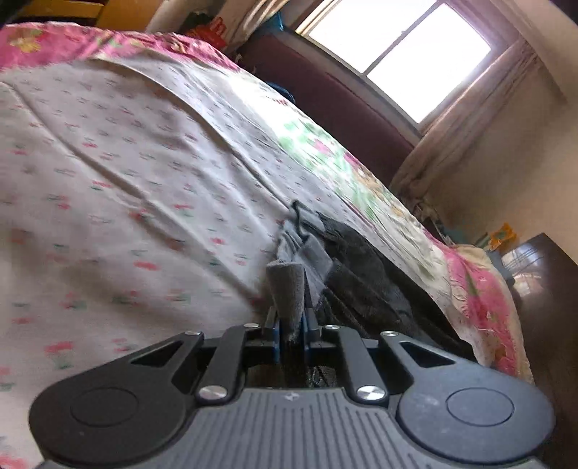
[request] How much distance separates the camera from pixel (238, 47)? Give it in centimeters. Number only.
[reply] 165.1
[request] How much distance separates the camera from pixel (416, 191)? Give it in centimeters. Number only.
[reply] 193.6
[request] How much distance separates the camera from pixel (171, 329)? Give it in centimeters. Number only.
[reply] 14.5
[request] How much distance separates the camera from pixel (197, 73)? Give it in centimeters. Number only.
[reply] 49.1
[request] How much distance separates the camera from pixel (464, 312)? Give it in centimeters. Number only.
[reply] 65.8
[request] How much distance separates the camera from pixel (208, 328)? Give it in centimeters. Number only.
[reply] 16.2
